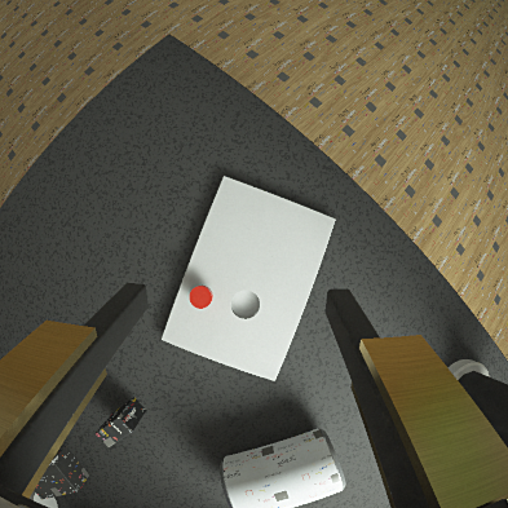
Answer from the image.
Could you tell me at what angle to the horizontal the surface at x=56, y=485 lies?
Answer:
About 0 deg
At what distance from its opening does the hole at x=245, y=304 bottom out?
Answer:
About 1.0 centimetres
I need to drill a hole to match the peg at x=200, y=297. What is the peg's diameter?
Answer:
About 2.1 centimetres
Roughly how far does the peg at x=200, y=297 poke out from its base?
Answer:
About 1.4 centimetres
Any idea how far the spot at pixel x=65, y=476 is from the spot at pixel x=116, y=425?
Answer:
About 13.1 centimetres
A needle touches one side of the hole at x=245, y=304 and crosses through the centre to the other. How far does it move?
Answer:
About 2.8 centimetres
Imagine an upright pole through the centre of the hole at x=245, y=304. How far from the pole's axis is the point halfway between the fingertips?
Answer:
About 2.3 centimetres
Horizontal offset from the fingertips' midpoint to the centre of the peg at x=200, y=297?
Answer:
About 3.5 centimetres
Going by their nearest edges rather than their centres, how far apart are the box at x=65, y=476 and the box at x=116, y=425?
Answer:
About 9.6 centimetres
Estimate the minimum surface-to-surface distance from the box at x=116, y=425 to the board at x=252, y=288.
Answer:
About 7.8 centimetres
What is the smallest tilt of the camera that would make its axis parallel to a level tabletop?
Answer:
About 86 deg
